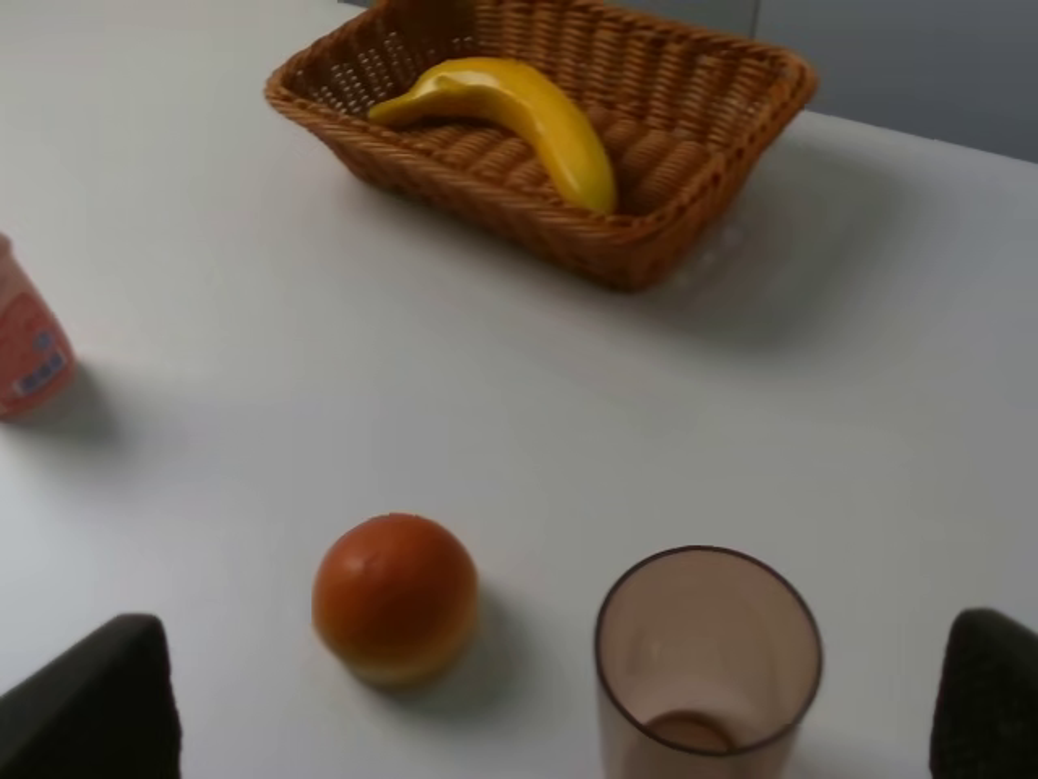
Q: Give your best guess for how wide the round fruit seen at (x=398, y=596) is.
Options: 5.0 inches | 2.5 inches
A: 2.5 inches
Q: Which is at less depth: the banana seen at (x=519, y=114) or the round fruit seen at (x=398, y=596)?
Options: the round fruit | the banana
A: the round fruit
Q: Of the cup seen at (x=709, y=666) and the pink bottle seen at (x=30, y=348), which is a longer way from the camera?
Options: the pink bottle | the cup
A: the pink bottle
